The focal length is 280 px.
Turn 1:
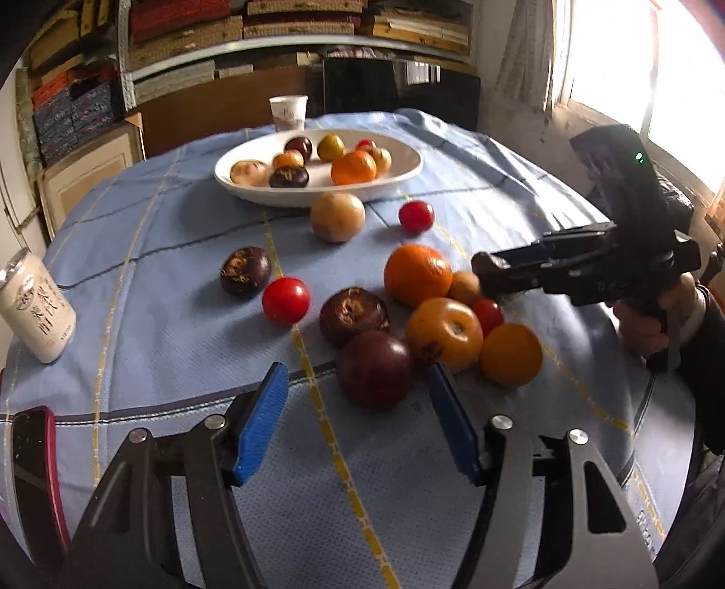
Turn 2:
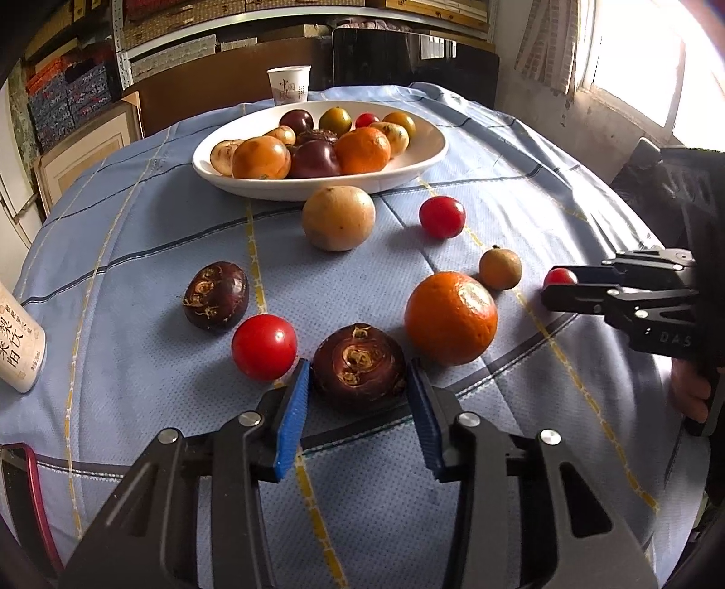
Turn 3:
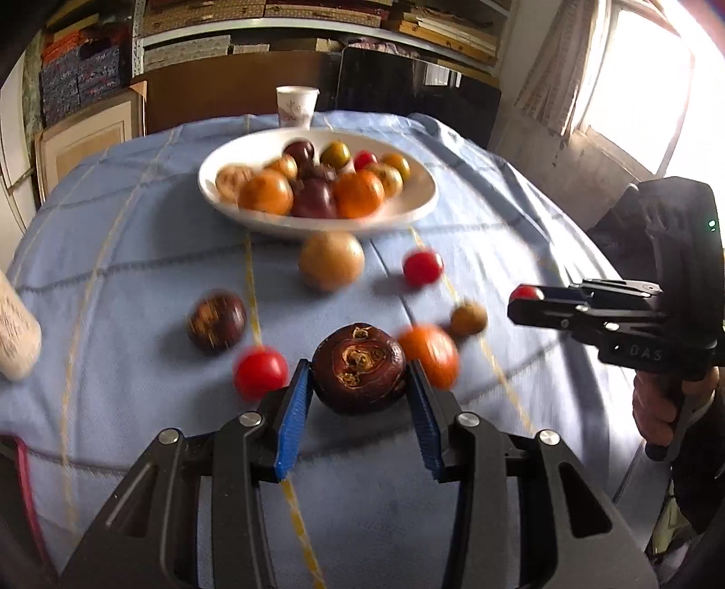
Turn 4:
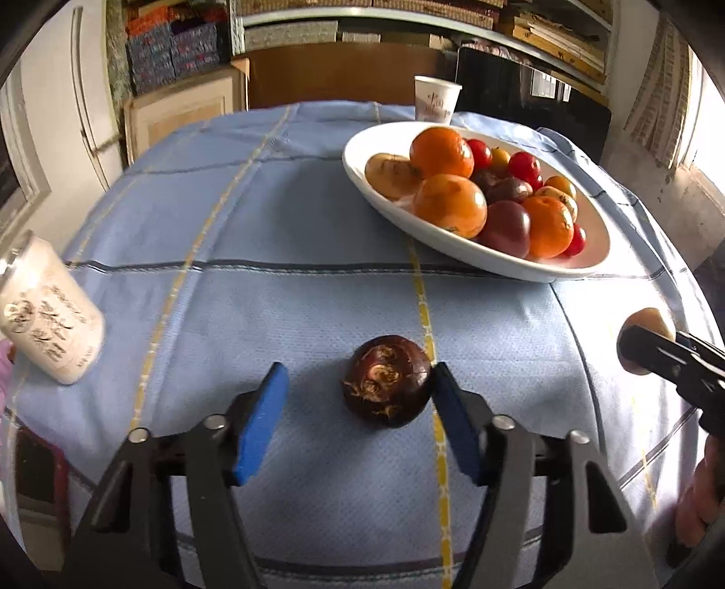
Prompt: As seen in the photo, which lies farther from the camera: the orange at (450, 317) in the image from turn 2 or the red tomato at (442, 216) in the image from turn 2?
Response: Comparing how far the orange at (450, 317) in the image from turn 2 and the red tomato at (442, 216) in the image from turn 2 are from the camera, the farther is the red tomato.

